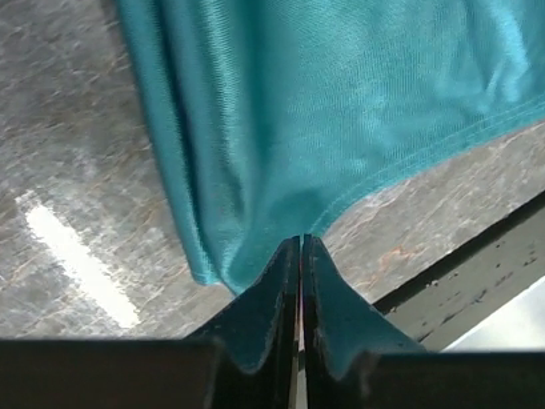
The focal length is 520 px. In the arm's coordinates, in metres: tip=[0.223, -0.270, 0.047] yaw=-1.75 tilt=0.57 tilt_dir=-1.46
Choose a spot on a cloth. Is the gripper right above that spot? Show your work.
Cloth: at (320, 52)
Going straight down, the gripper lands at: (245, 179)
Offset right in the picture ≈ 0.030 m
Offset up in the picture ≈ 0.036 m
Picture right, in the arm's axes = (cos(yaw), sin(yaw)) = (cos(-1.75), sin(-1.75)) = (-0.178, -0.984)
Picture up, in the arm's axes = (-sin(yaw), cos(yaw)) = (0.984, -0.178)
Move = offset right · picture right + offset up · picture up = 0.030 · (-0.178, -0.984) + 0.036 · (0.984, -0.178) = (0.030, -0.036) m
New position = tip + move = (0.223, -0.270) + (0.030, -0.036) = (0.253, -0.306) m
Distance to move = √(0.030² + (-0.036)²) = 0.047 m
Lined up (within 0.02 m)? 0.047 ≥ 0.02, so no
